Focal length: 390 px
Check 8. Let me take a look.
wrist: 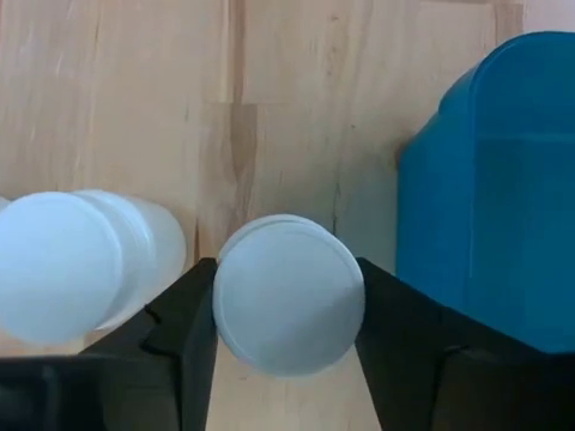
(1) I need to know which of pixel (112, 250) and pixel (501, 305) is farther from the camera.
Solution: pixel (501, 305)
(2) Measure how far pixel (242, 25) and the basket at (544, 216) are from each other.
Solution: 14.9 centimeters
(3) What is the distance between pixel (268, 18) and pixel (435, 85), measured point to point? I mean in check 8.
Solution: 7.6 centimeters
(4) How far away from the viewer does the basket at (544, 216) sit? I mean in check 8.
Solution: 17.0 centimeters
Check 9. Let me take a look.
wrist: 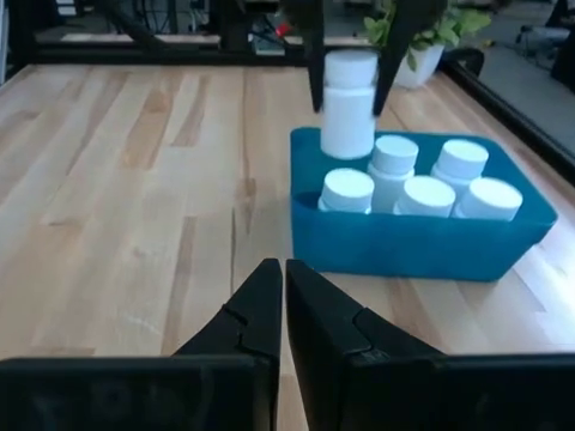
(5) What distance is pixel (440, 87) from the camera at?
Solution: 65.5 centimeters
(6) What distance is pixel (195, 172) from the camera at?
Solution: 41.7 centimeters
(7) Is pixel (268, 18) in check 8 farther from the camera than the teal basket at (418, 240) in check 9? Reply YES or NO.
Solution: NO
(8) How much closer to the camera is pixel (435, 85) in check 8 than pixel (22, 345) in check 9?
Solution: 7.8 centimeters
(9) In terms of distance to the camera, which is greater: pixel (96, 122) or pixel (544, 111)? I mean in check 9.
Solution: pixel (544, 111)
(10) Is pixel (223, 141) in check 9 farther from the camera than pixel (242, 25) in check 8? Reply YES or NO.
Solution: YES
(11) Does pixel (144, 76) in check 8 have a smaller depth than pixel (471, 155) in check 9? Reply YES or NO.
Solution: YES
